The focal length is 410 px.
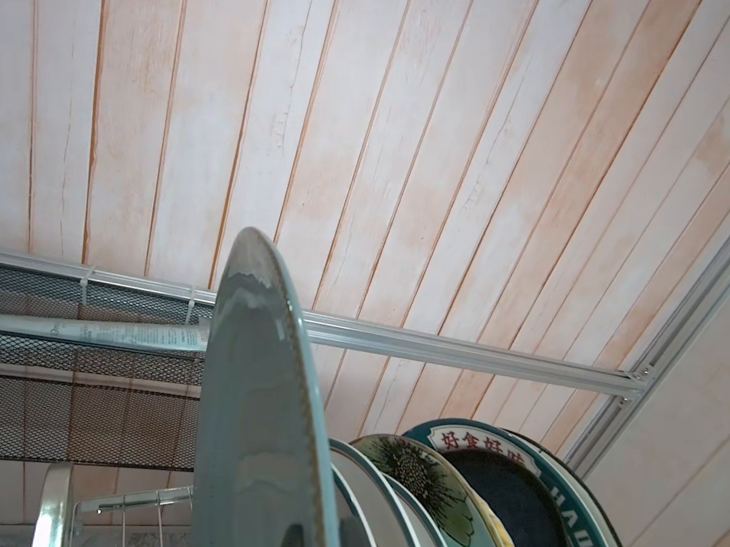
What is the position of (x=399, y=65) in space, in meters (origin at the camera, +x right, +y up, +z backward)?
(0.034, 0.213, -0.480)

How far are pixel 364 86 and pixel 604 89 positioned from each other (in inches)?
12.42

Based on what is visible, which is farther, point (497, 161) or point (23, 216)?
point (497, 161)

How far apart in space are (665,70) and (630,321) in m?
0.367

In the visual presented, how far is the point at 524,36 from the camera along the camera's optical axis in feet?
1.684

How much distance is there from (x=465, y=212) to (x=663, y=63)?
0.953 feet

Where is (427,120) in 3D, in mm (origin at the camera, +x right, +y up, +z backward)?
(70, 167, -514)

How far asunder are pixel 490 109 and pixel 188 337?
435 millimetres

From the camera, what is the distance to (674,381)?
0.765 metres

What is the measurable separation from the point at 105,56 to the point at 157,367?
11.10 inches

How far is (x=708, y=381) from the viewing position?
72.5 cm

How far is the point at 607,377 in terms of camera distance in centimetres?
75.1

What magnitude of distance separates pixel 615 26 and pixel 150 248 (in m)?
0.599

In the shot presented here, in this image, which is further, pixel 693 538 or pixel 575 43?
pixel 693 538

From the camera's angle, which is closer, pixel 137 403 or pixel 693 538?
pixel 137 403

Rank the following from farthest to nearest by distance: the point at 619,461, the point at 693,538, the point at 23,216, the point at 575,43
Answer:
the point at 619,461, the point at 693,538, the point at 575,43, the point at 23,216

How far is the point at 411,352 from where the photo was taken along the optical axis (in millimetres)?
580

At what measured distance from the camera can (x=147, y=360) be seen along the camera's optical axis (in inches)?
13.90

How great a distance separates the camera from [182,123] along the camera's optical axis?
425mm

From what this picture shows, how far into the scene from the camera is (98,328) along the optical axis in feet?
1.155

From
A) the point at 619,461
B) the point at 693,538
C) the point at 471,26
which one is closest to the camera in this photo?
the point at 471,26

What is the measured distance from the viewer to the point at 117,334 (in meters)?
0.356

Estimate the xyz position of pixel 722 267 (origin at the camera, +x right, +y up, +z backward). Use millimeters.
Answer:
(568, 4, -727)
